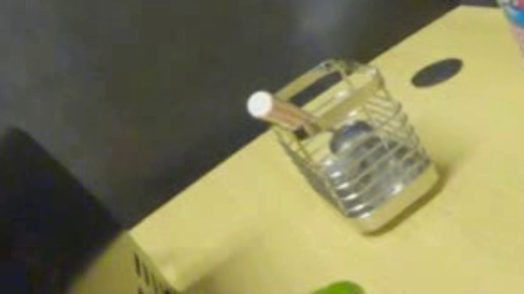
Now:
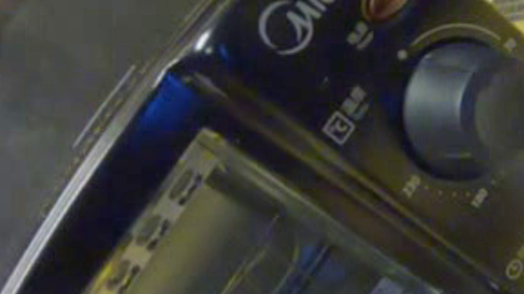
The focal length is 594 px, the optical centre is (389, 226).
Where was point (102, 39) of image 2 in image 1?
[22, 61]
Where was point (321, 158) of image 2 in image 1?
out of view
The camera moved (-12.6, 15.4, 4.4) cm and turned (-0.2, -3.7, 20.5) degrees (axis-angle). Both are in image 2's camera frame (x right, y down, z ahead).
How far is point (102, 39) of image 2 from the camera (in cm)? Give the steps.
Same point in image 1: (22, 61)
Lens distortion: too large to triangulate
Depth ≈ 51.8 cm
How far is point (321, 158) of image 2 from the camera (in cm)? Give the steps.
Same point in image 1: out of view, so can't triangulate
Depth ≈ 12.3 cm
